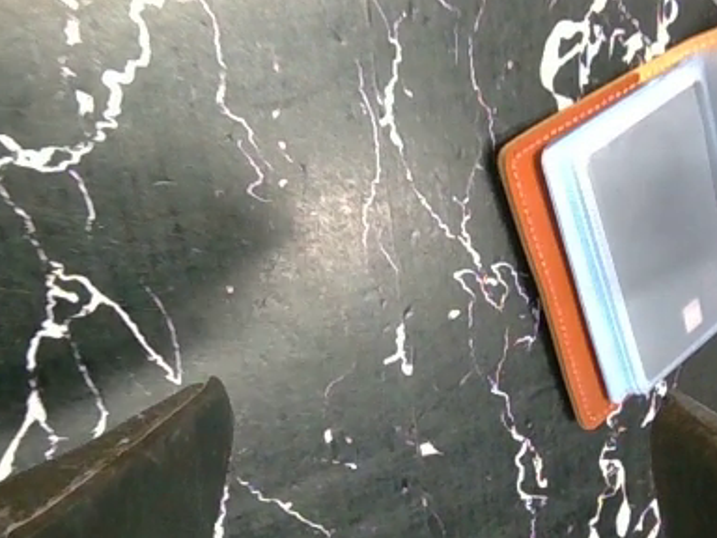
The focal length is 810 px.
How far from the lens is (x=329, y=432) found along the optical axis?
0.228m

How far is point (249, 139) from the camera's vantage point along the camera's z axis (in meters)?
0.200

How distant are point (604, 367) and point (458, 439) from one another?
5.3 centimetres

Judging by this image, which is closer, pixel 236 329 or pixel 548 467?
pixel 236 329

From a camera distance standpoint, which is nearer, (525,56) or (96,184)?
(96,184)

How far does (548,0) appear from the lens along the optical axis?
0.227m

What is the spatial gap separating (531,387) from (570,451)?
0.111 feet

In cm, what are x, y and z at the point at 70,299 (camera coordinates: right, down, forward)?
(-6.5, 0.7, 19.1)

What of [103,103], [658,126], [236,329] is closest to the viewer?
[103,103]

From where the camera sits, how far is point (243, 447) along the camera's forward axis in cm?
21.8

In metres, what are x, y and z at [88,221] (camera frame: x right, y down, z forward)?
(-0.060, -0.010, 0.189)

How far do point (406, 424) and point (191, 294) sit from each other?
77 millimetres

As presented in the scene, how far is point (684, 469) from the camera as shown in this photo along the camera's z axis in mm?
122

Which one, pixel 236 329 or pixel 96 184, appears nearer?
pixel 96 184

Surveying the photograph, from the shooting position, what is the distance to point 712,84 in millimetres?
249

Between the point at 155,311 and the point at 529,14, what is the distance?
5.06 inches

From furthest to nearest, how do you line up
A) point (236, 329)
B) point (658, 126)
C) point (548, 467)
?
point (548, 467) > point (658, 126) > point (236, 329)

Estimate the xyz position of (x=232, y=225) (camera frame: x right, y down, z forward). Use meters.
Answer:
(-0.030, -0.011, 0.203)

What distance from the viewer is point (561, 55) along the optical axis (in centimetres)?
23.3

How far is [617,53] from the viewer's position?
241 millimetres

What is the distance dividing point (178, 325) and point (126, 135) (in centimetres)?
4.7

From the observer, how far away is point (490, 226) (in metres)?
0.236

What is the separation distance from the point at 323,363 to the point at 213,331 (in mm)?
32
